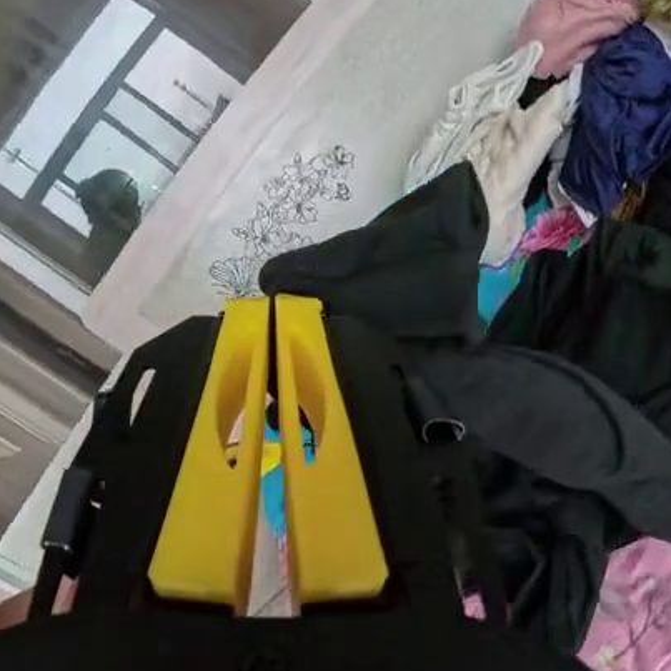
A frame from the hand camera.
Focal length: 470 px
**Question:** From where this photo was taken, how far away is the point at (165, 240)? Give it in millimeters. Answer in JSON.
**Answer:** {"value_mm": 1209}

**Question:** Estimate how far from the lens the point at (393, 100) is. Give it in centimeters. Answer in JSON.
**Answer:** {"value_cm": 120.6}

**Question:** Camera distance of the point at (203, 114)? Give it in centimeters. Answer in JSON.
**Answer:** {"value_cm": 126.1}

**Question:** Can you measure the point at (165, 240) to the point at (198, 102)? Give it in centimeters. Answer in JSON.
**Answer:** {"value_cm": 44.7}

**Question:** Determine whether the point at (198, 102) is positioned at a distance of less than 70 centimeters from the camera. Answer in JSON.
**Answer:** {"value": false}

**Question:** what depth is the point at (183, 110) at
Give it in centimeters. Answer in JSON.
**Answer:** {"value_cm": 125.1}

